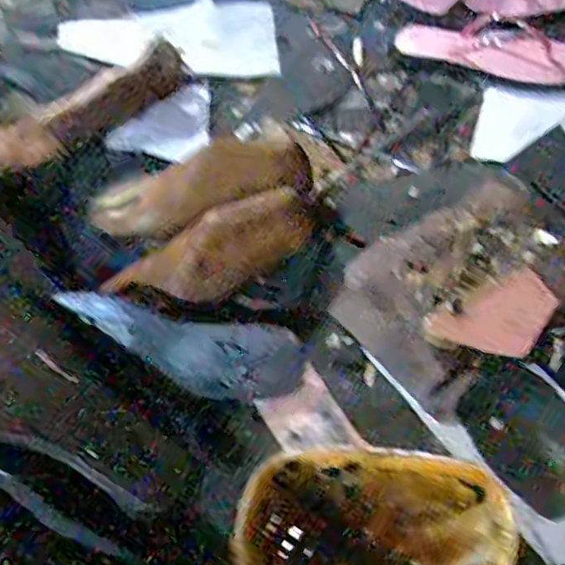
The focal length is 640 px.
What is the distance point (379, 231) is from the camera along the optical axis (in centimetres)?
68.6

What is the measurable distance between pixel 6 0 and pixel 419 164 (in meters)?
0.615

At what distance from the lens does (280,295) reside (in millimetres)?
642

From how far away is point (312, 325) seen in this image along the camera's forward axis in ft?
2.081

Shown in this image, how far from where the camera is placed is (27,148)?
75.0cm

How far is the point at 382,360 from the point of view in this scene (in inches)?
24.29

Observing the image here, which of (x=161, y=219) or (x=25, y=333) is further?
(x=161, y=219)

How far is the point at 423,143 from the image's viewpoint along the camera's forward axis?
79.2 centimetres

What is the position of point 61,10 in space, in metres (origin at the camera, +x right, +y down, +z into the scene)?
(-0.297, -0.369, 0.900)

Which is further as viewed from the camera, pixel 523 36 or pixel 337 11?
pixel 337 11

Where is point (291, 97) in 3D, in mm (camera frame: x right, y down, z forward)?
(13, -237, 823)

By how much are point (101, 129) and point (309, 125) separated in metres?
0.248

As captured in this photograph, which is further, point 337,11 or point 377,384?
point 337,11

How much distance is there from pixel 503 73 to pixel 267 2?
0.342m

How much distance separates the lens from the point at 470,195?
72.1cm

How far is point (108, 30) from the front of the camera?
875 mm

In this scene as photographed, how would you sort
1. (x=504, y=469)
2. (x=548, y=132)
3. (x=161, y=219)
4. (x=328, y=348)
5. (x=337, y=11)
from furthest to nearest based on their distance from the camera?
1. (x=337, y=11)
2. (x=548, y=132)
3. (x=161, y=219)
4. (x=328, y=348)
5. (x=504, y=469)

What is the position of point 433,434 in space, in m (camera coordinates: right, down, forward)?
(0.139, 0.139, 0.580)

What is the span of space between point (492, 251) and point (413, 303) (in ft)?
0.365

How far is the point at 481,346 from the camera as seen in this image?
0.591m

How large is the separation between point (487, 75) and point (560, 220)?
23.7 centimetres

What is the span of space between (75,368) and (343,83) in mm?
492

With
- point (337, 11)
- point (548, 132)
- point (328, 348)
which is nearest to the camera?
point (328, 348)
